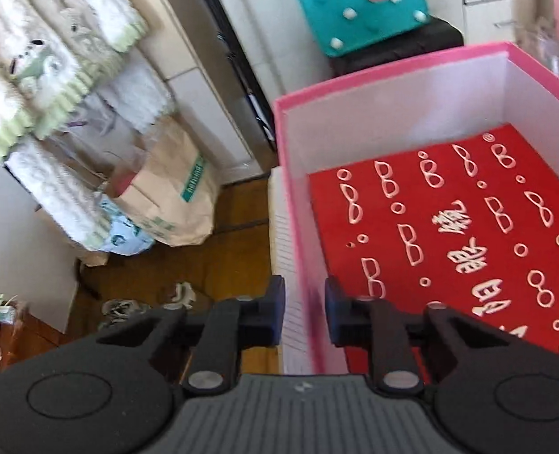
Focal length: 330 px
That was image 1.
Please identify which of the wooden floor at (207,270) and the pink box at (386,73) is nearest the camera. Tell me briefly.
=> The pink box, by the look of it.
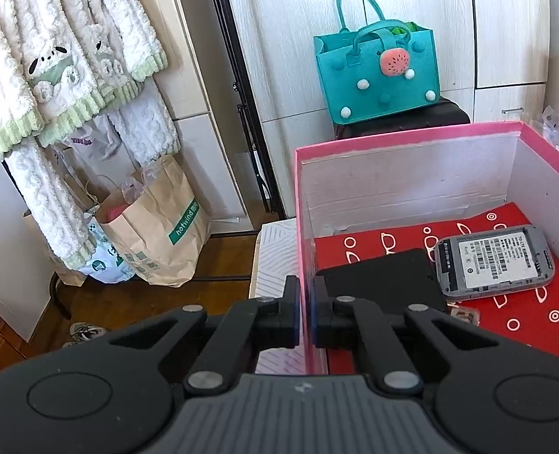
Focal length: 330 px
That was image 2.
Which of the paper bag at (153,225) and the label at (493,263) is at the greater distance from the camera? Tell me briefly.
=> the paper bag
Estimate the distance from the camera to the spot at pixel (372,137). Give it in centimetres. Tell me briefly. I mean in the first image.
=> Estimated at 27.6 cm.
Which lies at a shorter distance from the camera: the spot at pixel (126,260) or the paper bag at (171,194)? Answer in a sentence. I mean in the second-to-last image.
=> The paper bag at (171,194) is closest.
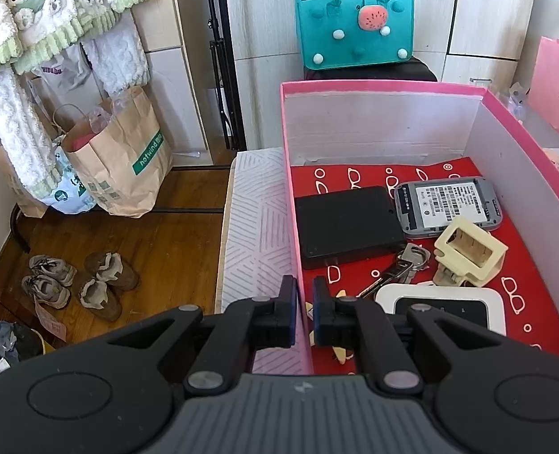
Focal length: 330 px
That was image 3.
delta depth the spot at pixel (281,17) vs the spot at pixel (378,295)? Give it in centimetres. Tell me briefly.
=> 60.3 cm farther.
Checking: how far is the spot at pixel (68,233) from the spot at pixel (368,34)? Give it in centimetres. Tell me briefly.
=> roughly 132.7 cm
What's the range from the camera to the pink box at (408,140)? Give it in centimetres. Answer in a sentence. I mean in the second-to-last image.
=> I'd estimate 24.7 cm.
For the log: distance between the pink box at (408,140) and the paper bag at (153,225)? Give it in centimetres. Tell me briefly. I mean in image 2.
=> Looks like 85.3 cm.
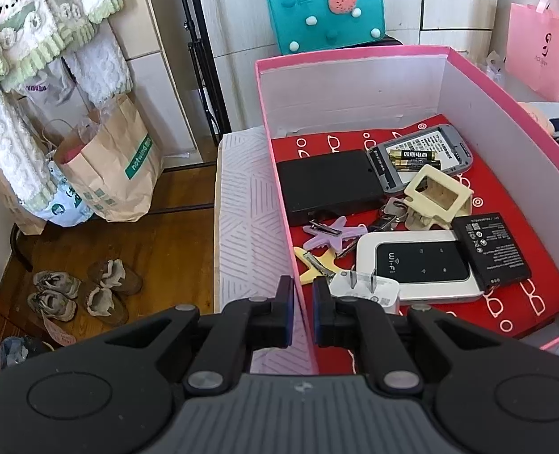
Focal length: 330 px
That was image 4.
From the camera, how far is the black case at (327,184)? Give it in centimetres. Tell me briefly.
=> About 28.9 cm.
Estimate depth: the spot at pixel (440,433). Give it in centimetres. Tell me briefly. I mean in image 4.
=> Close to 4.5 cm.
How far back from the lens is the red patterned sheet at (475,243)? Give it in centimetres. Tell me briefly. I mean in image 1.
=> Depth: 21.6 cm.
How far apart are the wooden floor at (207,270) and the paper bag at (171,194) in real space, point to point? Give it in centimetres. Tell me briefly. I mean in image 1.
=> Around 35.2 cm, point to point.
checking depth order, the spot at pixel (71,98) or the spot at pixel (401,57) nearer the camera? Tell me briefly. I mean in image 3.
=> Looks like the spot at pixel (401,57).
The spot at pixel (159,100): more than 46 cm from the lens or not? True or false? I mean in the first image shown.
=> True
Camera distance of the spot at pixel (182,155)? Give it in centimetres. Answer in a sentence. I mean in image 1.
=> The depth is 102.3 cm.
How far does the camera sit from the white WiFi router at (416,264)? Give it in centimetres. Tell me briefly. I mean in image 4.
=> Around 23.1 cm.
